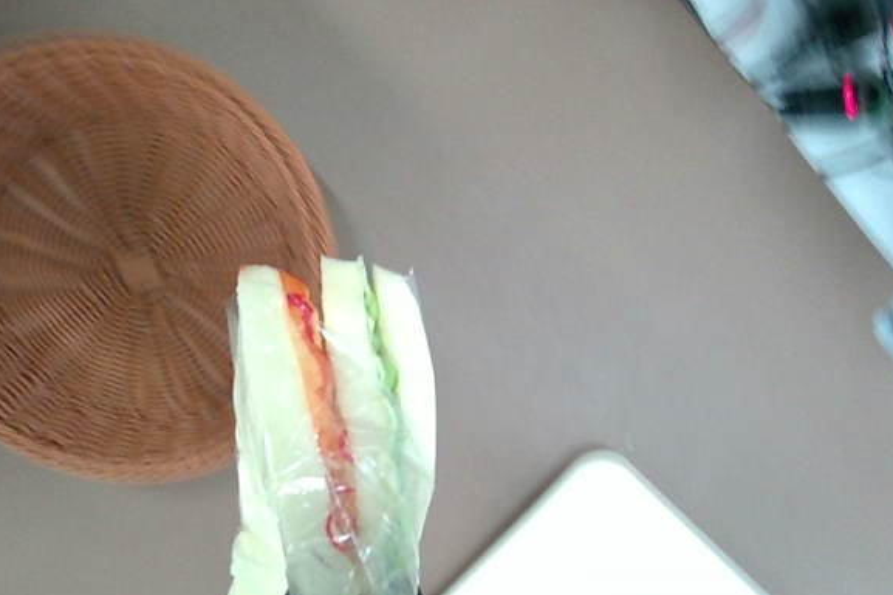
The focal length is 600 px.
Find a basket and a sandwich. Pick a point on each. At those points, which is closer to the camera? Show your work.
Basket: pixel (115, 262), depth ≈ 43.7 cm
Sandwich: pixel (333, 465), depth ≈ 13.5 cm
Depths: 13.5 < 43.7
Closer to the camera: sandwich
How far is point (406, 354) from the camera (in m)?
0.156
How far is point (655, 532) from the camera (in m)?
0.540
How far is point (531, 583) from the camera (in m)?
0.536
